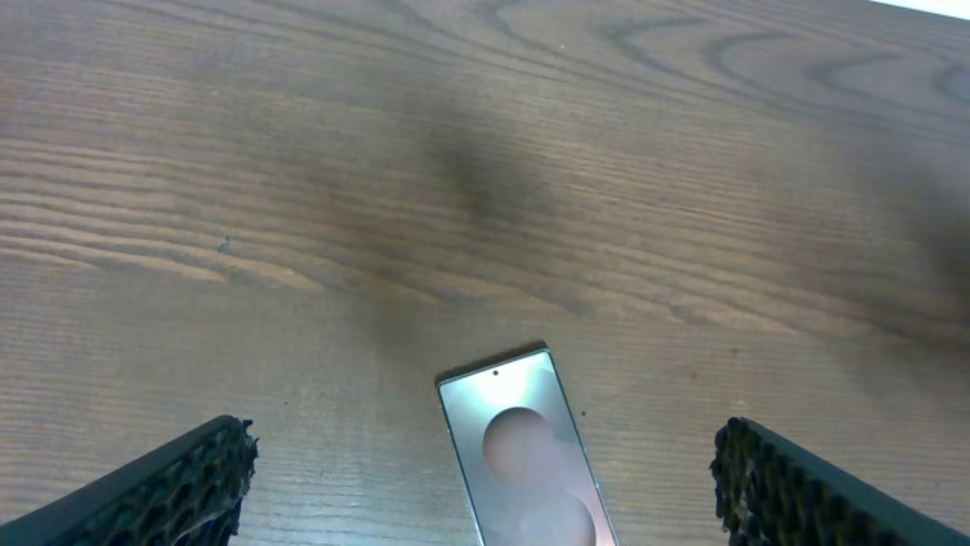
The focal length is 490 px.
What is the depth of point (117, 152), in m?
0.32
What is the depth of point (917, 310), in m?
0.39
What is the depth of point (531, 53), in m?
0.40
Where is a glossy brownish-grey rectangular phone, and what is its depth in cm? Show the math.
Position in the image: (531, 483)
Edges: (465, 482), (580, 443)
Apparent size = √((580 − 465)² + (482 − 443)²) = 121 px
True size ≈ 7.3 cm
Distance = focal length × true size / apparent size = 490 × 7.3 / 121 = 29.6 cm
